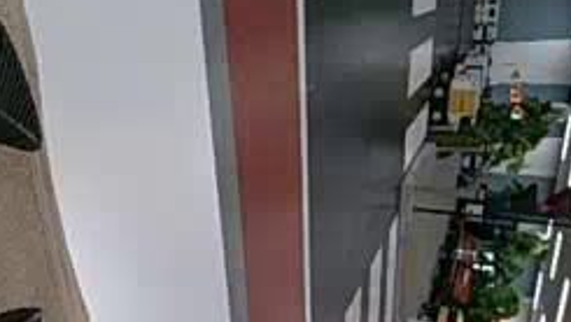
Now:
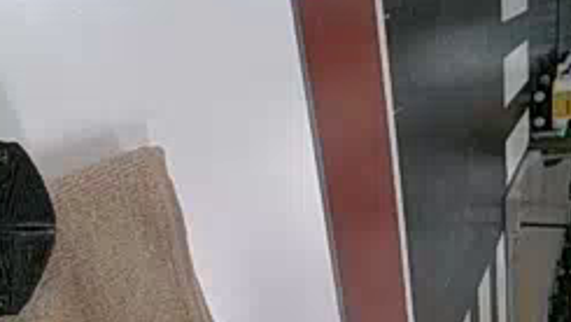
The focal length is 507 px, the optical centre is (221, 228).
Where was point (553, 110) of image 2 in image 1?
[449, 107]
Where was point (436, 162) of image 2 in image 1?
[342, 143]
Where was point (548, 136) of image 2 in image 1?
[443, 130]
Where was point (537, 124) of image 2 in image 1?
[434, 118]
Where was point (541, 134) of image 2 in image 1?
[437, 127]
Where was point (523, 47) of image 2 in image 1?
[428, 44]
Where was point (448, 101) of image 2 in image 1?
[357, 86]
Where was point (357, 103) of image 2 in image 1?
[272, 77]
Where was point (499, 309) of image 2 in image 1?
[388, 286]
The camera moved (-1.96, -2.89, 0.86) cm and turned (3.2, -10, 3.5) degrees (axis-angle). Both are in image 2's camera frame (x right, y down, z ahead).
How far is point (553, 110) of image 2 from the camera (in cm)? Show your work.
In image 1: (449, 107)
Lens distortion: small
With the camera's turn undone = (449, 107) rotated by (-3.2, 10, -3.5) degrees = (554, 108)
Shift in y = 108 - 110 = -2 px, too small to triangulate
Depth ≈ 739.4 cm
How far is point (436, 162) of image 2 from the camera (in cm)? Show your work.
In image 1: (342, 143)
Lens distortion: small
With the camera's turn undone = (342, 143) rotated by (-3.2, 10, -3.5) degrees = (434, 157)
Shift in y = 157 - 162 = -5 px, too small to triangulate
Depth ≈ 366.2 cm
